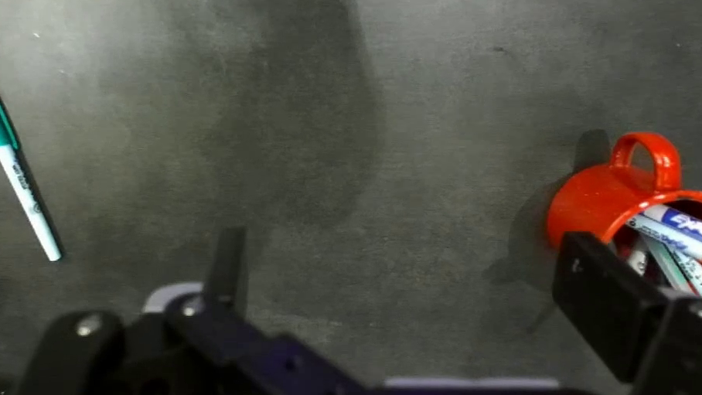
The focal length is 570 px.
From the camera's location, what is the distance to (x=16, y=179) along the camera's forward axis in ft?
1.218

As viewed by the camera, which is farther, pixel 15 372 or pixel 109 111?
pixel 15 372

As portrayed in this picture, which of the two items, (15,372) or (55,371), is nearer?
(55,371)

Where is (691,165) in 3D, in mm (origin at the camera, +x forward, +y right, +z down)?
(409, 230, -22)

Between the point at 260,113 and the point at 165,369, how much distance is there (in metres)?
0.281

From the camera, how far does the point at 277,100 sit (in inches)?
14.66

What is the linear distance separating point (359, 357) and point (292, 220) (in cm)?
12.4

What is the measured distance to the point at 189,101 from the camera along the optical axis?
368 millimetres

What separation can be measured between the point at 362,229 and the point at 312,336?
0.095 metres

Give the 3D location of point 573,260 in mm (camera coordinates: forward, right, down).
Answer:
(158, 59, 17)

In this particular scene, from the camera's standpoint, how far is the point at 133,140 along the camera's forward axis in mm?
373

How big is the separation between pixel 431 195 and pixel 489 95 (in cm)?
7.7

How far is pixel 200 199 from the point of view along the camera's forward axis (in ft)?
1.283

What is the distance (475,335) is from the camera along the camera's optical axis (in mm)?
443

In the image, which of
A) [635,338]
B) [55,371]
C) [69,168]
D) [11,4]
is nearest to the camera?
[55,371]

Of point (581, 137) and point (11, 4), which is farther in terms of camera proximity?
point (581, 137)

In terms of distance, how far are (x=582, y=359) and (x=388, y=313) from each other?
156mm

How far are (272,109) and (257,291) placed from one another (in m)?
0.137

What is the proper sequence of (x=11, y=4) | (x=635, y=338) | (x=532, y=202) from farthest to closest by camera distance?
1. (x=532, y=202)
2. (x=11, y=4)
3. (x=635, y=338)

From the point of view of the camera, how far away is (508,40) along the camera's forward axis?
371 mm

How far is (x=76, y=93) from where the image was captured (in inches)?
14.17

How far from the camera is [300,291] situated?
42.1 centimetres

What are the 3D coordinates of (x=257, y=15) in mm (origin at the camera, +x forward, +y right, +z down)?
(354, -59, -116)
